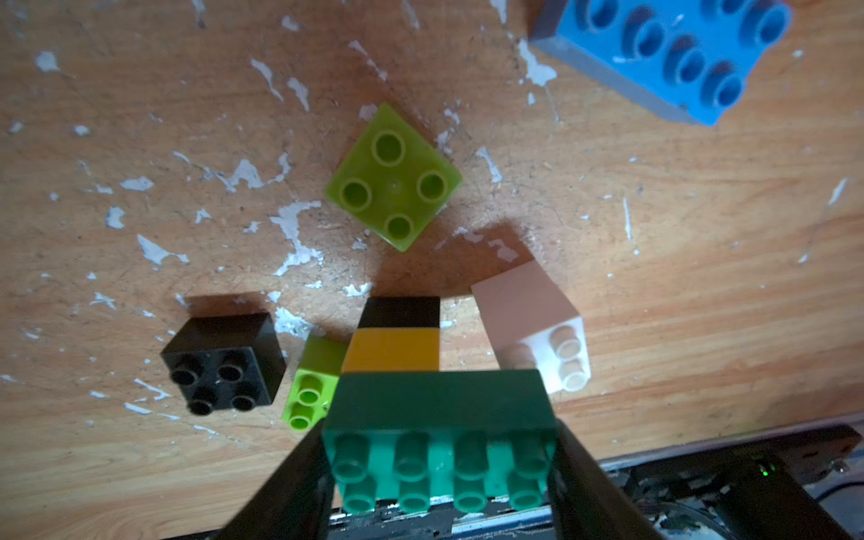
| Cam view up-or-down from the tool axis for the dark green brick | up |
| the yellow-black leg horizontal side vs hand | left |
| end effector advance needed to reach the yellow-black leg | 30mm |
